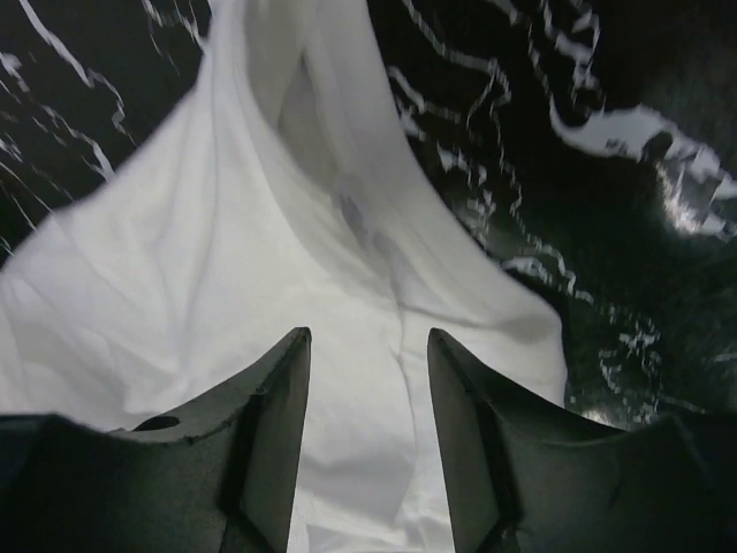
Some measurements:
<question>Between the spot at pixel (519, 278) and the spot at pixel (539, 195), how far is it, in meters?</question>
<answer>0.035</answer>
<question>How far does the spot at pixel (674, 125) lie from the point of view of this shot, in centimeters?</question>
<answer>13.6</answer>
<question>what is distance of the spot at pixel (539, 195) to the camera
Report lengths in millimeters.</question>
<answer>162</answer>
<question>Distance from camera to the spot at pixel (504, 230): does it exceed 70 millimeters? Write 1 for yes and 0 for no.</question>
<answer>1</answer>
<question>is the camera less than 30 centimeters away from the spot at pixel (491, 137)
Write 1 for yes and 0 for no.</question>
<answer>1</answer>
